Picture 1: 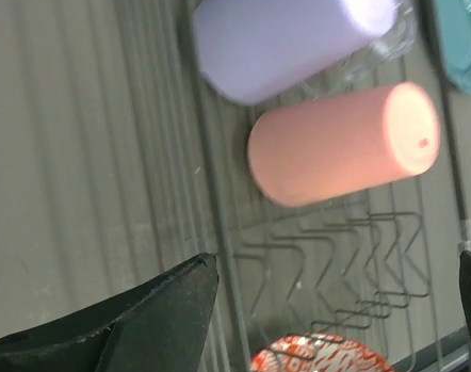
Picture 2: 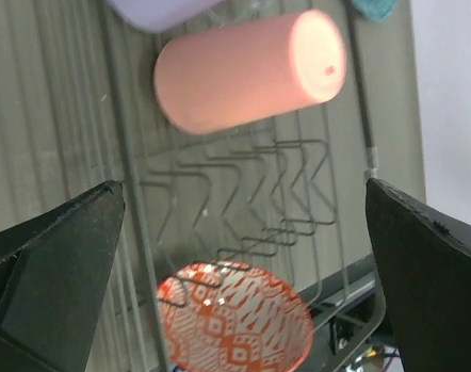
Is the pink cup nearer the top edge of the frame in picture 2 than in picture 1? yes
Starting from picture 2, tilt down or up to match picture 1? up
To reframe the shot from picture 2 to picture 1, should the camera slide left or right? left
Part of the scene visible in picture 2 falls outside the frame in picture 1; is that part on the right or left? right
